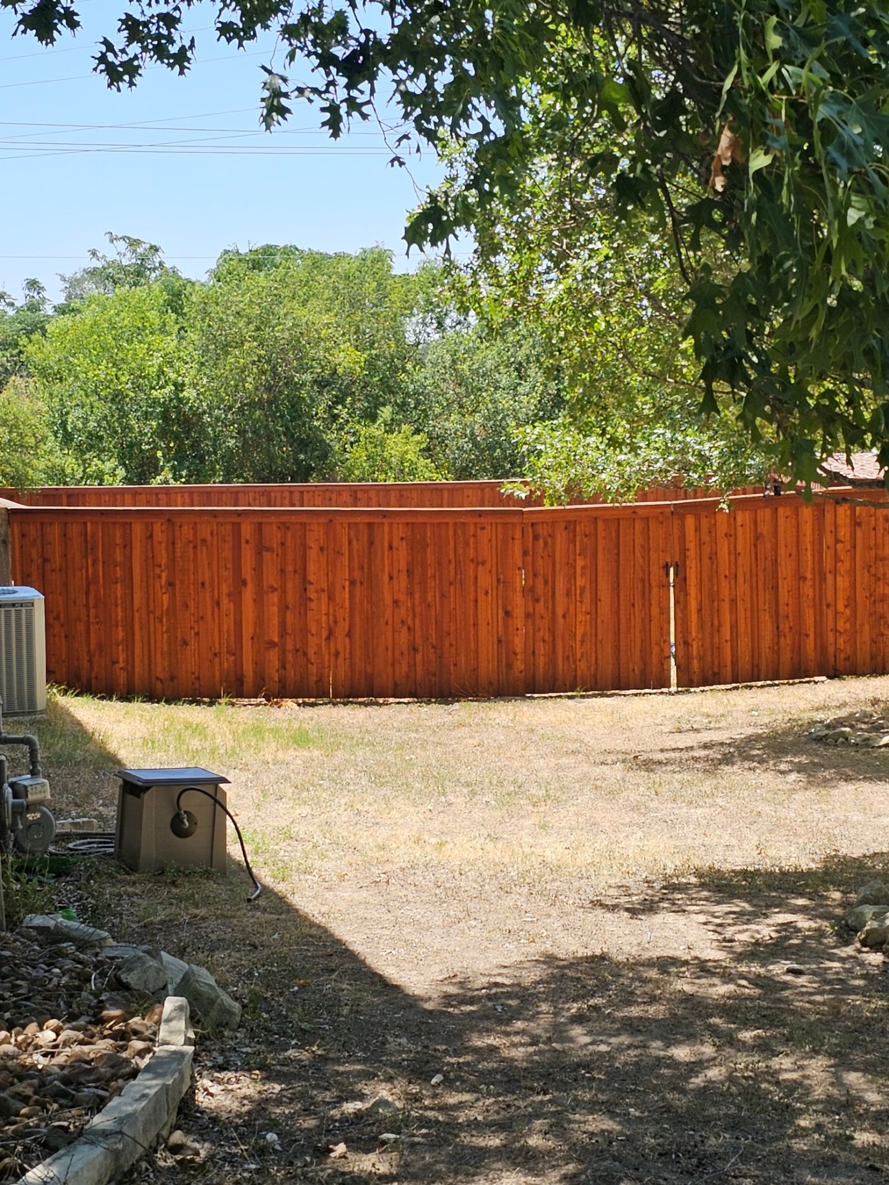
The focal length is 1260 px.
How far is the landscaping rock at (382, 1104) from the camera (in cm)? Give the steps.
Endpoints: (368, 1104), (398, 1112)
Physical size ≈ 8.7 cm
Size in the image = √((398 - 368)² + (1112 - 1104)²) = 31 px
Distance from the camera = focal length × physical size / size in the image = 1260 × 8.7 / 31 = 353.6 cm
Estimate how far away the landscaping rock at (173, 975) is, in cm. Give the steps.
Endpoints: (171, 954), (171, 995)
Physical size ≈ 13.6 cm
Size in the image = 995 - 954 = 41 px
Distance from the camera = focal length × physical size / size in the image = 1260 × 13.6 / 41 = 418.0 cm
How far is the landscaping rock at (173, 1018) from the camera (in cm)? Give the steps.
Endpoints: (175, 996), (175, 1047)
Physical size ≈ 15.2 cm
Size in the image = 1047 - 996 = 51 px
Distance from the camera = focal length × physical size / size in the image = 1260 × 15.2 / 51 = 375.5 cm
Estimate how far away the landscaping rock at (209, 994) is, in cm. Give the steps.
Endpoints: (183, 974), (235, 1029)
Physical size ≈ 24.6 cm
Size in the image = √((235 - 183)² + (1029 - 974)²) = 76 px
Distance from the camera = focal length × physical size / size in the image = 1260 × 24.6 / 76 = 407.8 cm
